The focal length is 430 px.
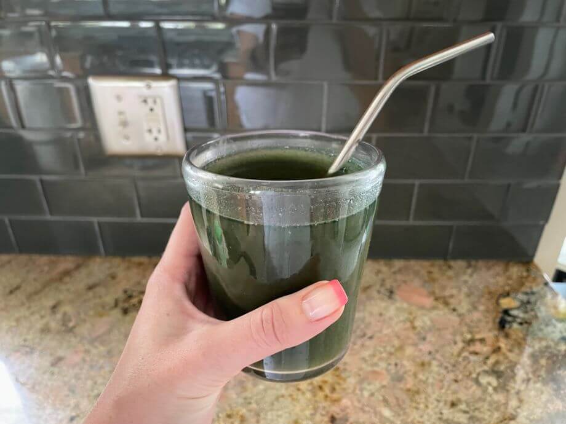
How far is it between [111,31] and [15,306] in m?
0.44

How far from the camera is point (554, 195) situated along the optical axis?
71 cm

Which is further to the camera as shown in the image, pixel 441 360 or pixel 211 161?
pixel 441 360

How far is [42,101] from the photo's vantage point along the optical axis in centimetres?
66

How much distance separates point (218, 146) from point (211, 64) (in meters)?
0.22

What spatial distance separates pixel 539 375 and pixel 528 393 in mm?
38

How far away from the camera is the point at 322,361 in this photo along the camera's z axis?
0.44 meters

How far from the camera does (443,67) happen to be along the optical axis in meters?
0.61

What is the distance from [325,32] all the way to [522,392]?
0.52 metres

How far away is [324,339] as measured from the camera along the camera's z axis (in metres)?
0.42

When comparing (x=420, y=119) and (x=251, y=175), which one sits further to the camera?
(x=420, y=119)

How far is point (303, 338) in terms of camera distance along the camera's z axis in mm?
366

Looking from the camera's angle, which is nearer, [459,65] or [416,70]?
[416,70]

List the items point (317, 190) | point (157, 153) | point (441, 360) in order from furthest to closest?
1. point (157, 153)
2. point (441, 360)
3. point (317, 190)

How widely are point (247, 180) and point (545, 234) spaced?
2.01 ft

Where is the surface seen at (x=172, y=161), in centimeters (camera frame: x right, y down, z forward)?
(-18, -8, 69)

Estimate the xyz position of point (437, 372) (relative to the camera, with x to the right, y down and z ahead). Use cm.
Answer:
(19, 20, 54)

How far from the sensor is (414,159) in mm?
674

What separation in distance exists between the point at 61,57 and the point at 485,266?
75 cm

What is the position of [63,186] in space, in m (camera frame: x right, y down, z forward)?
(-0.37, -0.04, 0.72)

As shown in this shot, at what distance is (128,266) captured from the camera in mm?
750

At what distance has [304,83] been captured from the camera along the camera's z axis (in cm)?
63

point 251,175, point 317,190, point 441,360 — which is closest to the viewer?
point 317,190
